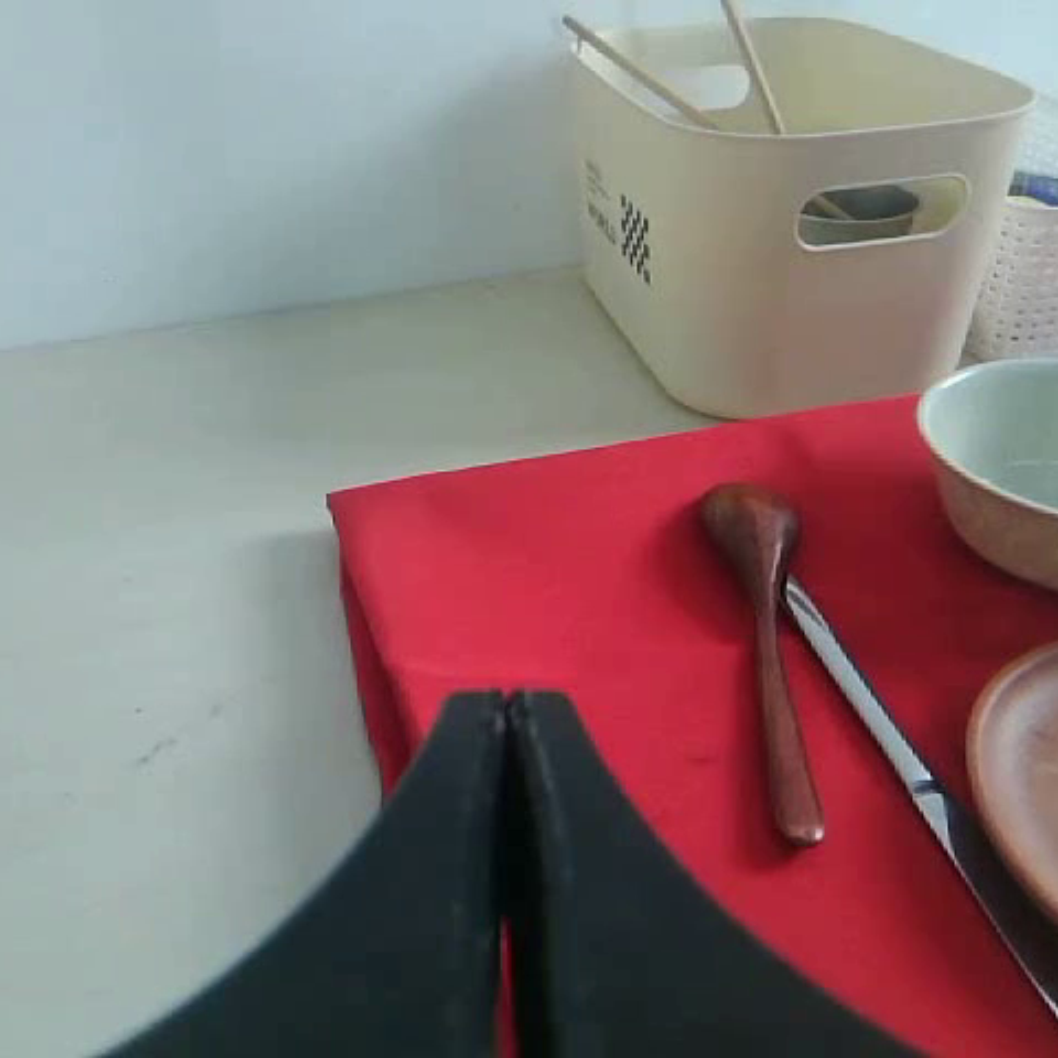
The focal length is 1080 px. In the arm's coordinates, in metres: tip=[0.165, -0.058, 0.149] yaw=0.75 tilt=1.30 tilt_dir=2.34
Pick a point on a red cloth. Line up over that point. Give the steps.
Red cloth: pixel (567, 574)
Going straight down, the gripper lands: below the picture
Error right in the picture ≈ 0.015 m
Error up in the picture ≈ 0.246 m
Picture right, in the arm's axes = (cos(yaw), sin(yaw)) = (cos(0.75), sin(0.75)) = (0.732, 0.682)
Picture up, in the arm's axes = (-sin(yaw), cos(yaw)) = (-0.682, 0.732)
Move = error right × picture right + error up × picture up = 0.015 × (0.732, 0.682) + 0.246 × (-0.682, 0.732) = (-0.157, 0.190) m
New position = tip + move = (0.165, -0.058) + (-0.157, 0.190) = (0.008, 0.132) m
Length of the move = √((-0.157)² + 0.190²) = 0.246 m
Lined up to begin with (within 0.02 m)? 0.246 ≥ 0.02, so no
